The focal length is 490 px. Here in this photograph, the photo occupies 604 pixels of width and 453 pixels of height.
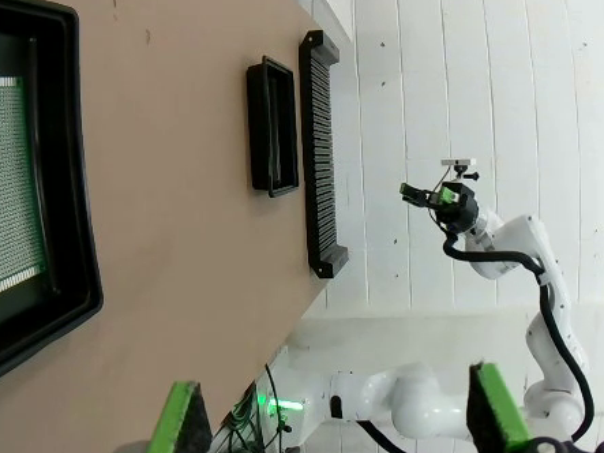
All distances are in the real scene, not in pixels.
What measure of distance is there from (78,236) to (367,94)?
189.9 cm

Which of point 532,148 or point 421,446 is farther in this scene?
point 421,446

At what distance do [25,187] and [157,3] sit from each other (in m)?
0.228

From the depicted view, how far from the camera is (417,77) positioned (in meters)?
1.980

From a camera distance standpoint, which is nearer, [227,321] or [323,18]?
[227,321]

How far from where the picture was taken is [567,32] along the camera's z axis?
1780mm

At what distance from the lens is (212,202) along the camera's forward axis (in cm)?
52.7

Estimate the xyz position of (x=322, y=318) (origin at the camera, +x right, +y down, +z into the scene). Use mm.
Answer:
(88, 412, 2185)

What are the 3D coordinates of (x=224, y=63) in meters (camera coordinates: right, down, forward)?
(-0.094, -0.191, 0.556)

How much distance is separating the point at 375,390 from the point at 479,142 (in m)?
1.293

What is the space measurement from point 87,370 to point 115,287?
0.068m

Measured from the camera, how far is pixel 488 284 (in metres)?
1.989

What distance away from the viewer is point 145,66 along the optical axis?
0.394 m

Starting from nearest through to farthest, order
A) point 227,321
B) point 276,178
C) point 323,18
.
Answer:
1. point 227,321
2. point 276,178
3. point 323,18

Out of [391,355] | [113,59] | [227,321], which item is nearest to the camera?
[113,59]

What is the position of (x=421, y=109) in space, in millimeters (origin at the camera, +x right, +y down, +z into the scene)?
(499, -493, 1991)

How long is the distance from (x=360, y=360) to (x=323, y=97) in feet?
4.792

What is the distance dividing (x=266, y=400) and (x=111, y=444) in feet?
2.396

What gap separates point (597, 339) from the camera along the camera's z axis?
1855mm

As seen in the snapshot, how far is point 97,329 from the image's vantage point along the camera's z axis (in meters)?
0.328

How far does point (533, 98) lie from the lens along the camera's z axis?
1.855m

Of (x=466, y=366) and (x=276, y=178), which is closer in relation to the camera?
(x=276, y=178)

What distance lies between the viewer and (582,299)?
1887 millimetres
